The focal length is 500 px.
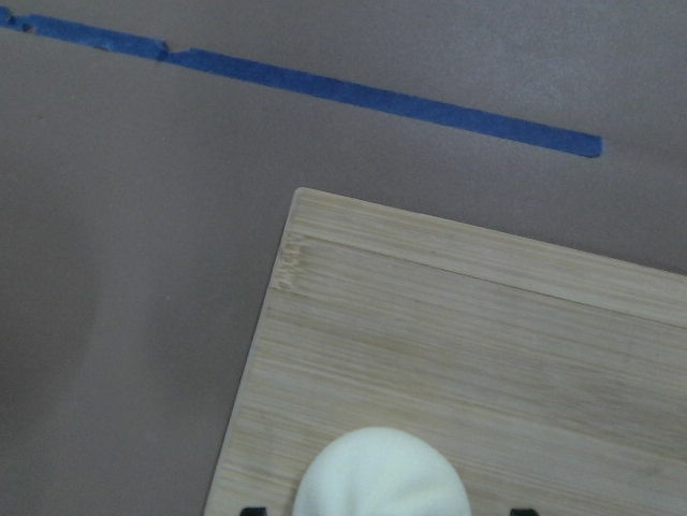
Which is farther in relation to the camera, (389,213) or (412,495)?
(389,213)

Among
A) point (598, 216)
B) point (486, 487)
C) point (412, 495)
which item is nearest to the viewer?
point (412, 495)

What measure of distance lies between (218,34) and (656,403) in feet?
0.757

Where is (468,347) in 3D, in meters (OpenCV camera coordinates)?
(0.045, 0.034, 0.183)

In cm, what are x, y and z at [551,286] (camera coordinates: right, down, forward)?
(7.7, 1.1, 18.5)

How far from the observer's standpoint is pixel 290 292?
0.189m

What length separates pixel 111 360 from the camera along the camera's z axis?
0.205 meters

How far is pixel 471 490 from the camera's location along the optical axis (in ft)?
0.574

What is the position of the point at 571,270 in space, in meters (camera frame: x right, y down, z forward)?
(0.085, 0.005, 0.186)

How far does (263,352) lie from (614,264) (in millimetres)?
135

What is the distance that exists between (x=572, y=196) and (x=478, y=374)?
0.278 feet

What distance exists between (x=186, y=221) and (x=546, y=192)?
0.152 meters

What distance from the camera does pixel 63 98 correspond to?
0.729 ft

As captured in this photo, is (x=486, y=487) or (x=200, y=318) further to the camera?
(x=200, y=318)

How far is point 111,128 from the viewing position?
0.719ft

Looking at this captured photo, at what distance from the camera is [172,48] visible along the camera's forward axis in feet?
0.731

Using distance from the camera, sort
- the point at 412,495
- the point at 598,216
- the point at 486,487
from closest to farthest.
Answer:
the point at 412,495 → the point at 486,487 → the point at 598,216

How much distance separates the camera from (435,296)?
186 mm

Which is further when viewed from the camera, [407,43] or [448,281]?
[407,43]

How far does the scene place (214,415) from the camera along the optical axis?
0.199 m

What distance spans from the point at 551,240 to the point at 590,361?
50 millimetres

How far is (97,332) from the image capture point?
20.7 centimetres

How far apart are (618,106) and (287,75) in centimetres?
14.2
